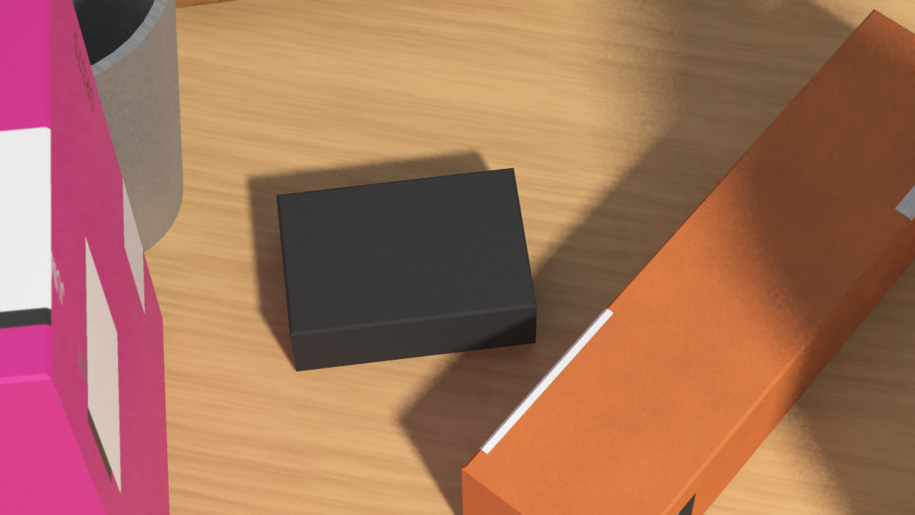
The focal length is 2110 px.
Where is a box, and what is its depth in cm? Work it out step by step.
Pixel: (406, 270)
Edge pixels: (284, 283), (528, 255)
Size in pixels = sqrt((528 - 284)^2 + (283 - 255)^2) = 246 px
Real size ≈ 6.4 cm
Depth = focal length * real size / size in pixels = 2110 * 6.4 / 246 = 54.9 cm
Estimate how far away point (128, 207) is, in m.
0.51
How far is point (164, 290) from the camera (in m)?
0.57
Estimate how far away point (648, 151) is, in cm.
59.0
